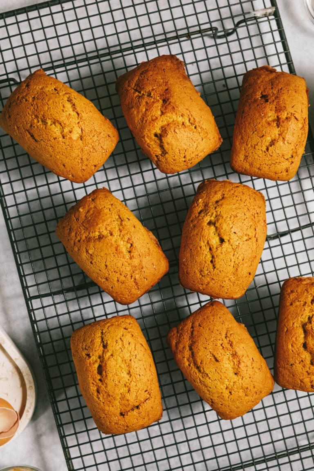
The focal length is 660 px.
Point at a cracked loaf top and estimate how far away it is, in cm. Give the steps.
Position in the image: (167, 114)
Opposite edges: (140, 65), (195, 163)
Size in pixels = √((195 - 140)² + (163 - 65)²) = 112 px
Actual size ≈ 9.1 cm
Distance = focal length × actual size / size in pixels = 660 × 9.1 / 112 = 53.6 cm
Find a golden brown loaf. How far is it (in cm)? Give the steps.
Position in the image: (222, 239)
Opposite edges: (211, 296), (234, 183)
Size in pixels = √((234 - 211)² + (296 - 183)²) = 115 px
Actual size ≈ 9.1 cm
Distance = focal length × actual size / size in pixels = 660 × 9.1 / 115 = 52.2 cm
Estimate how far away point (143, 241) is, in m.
0.53
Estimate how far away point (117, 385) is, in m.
0.52
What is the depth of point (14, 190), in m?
0.59
